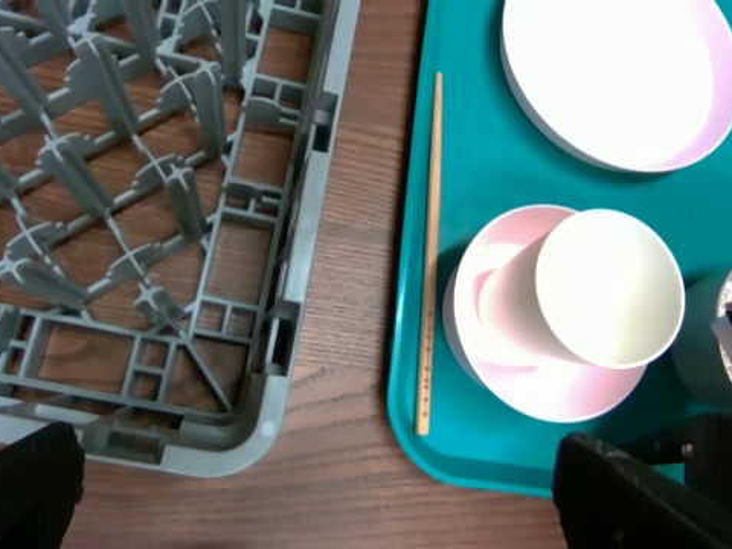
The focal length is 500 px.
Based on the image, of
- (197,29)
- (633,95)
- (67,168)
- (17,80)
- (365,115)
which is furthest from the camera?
(633,95)

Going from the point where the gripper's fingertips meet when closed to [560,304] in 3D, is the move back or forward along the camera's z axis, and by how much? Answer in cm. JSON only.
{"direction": "forward", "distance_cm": 14.2}

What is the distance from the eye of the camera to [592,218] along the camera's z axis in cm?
24.8

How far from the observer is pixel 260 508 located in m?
0.268

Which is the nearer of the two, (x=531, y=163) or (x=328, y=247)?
(x=328, y=247)

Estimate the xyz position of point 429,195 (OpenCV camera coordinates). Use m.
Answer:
(0.040, -0.050, 0.324)

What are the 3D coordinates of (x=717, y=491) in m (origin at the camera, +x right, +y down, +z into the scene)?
(0.157, 0.098, 0.236)

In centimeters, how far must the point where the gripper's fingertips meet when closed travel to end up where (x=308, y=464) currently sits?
20.0

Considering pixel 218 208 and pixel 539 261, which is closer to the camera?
pixel 539 261

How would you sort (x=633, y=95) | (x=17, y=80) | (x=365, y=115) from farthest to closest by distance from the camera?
(x=633, y=95)
(x=365, y=115)
(x=17, y=80)

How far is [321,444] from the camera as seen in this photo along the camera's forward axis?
283 millimetres

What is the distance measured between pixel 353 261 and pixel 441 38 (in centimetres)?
17.6

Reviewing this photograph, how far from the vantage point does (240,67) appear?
29.1cm

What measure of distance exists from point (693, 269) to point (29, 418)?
0.407 m

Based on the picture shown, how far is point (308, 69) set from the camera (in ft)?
1.061

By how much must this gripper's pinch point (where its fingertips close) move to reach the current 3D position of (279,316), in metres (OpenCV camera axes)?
(-0.024, -0.017, 0.098)

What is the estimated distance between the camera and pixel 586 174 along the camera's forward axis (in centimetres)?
36.3

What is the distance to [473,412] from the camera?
30.7cm

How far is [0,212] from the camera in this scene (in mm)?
258

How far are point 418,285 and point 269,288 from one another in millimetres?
92

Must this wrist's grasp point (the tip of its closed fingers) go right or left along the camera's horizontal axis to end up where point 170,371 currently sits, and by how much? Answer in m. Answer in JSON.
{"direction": "left", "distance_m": 0.094}

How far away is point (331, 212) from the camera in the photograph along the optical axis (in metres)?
0.312

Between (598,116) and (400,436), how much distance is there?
0.266 metres

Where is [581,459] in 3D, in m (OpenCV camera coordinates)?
(0.038, 0.033, 0.090)

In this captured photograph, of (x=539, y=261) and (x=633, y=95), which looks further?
(x=633, y=95)

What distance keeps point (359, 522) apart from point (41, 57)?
13.08 inches

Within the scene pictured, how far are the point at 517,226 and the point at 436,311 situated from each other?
0.070 m
